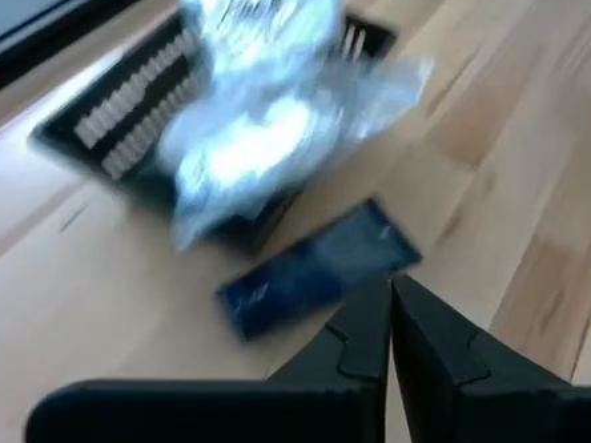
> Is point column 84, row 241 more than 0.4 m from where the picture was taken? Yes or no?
No
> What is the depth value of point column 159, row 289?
Approx. 22.5 cm
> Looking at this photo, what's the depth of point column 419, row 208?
Approx. 24.2 cm
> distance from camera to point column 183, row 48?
Approx. 25.5 cm
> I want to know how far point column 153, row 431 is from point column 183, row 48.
Approx. 25.3 cm
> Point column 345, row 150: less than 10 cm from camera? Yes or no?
No
